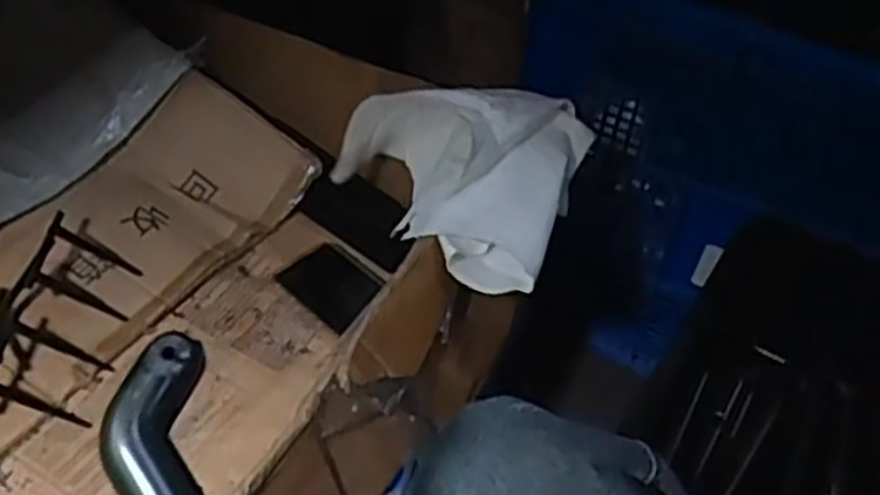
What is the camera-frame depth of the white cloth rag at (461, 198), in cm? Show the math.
Edge pixels: (330, 171), (576, 171)
Physical size across the view ≈ 21.8 cm
Apparent size = 576 - 330 = 246 px
Focal length ≈ 870 px
Depth = focal length · physical size / apparent size = 870 · 21.8 / 246 = 77.1 cm
